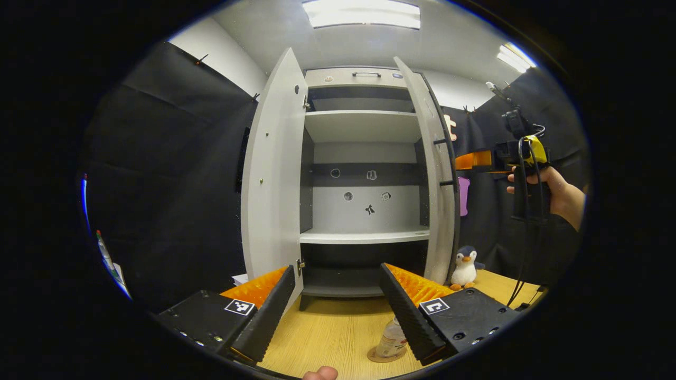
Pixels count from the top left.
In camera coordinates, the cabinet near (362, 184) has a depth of 0.717 meters.
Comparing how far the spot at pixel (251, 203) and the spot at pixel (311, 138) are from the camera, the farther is the spot at pixel (311, 138).
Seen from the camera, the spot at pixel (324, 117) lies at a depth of 0.515 meters.
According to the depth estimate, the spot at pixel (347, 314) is 0.443 meters from the camera.
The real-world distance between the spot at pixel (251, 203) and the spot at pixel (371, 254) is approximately 0.610 meters.
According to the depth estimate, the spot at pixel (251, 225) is 0.209 meters from the camera.
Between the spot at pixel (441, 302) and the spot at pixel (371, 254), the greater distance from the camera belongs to the spot at pixel (371, 254).
